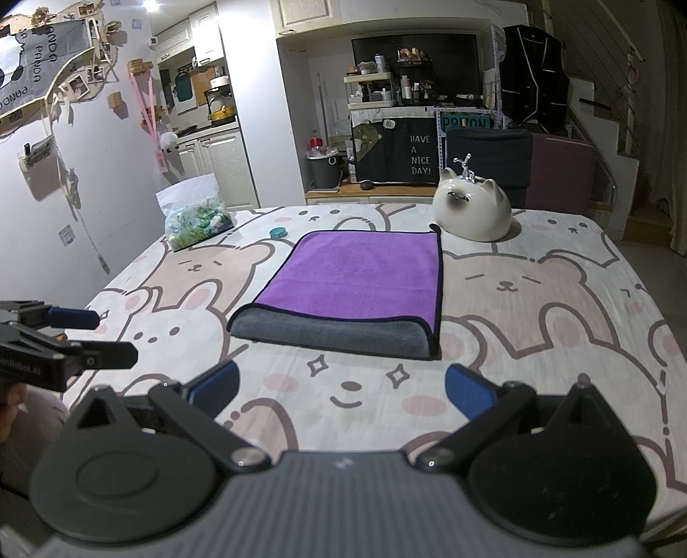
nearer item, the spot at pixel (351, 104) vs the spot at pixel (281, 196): the spot at pixel (351, 104)
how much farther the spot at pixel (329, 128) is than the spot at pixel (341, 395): 207.3 cm
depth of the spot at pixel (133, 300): 58.7 cm
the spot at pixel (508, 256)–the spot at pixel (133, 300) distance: 76.7 cm
